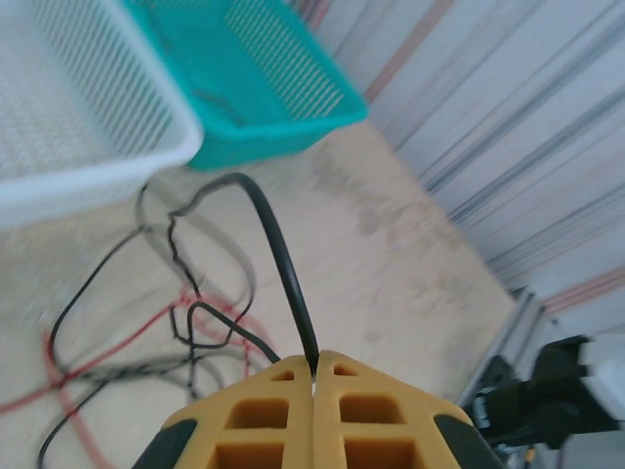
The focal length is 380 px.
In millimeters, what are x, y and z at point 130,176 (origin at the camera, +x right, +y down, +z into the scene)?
(-128, -40, 273)

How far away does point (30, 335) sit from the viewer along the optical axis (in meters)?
0.280

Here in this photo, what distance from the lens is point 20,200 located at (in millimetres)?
229

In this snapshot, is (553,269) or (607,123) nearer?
(607,123)

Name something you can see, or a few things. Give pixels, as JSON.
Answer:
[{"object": "black cable", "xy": [278, 253]}]

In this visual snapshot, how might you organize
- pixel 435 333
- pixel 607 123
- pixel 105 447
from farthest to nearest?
pixel 607 123, pixel 435 333, pixel 105 447

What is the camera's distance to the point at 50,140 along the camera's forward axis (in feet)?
1.192

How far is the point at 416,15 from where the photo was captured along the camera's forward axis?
2.200 ft

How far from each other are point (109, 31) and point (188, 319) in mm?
285

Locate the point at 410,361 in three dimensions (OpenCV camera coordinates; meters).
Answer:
(0.123, 0.155, 0.456)

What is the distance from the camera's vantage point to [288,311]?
0.406m

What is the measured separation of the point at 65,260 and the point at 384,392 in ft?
1.089

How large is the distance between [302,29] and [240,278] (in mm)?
369

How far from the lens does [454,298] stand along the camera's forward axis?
56.4cm

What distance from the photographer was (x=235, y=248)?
1.360 feet

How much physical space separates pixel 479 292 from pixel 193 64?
55.4 cm

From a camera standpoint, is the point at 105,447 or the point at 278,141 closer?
the point at 105,447

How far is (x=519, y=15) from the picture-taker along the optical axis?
0.576 metres
